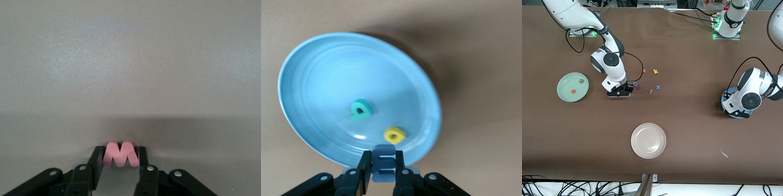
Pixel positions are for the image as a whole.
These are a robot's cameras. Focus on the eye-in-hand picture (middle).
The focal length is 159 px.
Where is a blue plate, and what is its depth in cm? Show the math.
Location: (322, 81)
Edges: (279, 101), (438, 98)
Span in the image = sqrt((438 - 279)^2 + (101 - 98)^2) = 159 px
True span ≈ 18.7 cm
Distance = focal length * true span / span in the image = 159 * 18.7 / 159 = 18.7 cm
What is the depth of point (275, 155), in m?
0.297
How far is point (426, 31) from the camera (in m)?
0.154
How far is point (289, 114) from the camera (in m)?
0.205
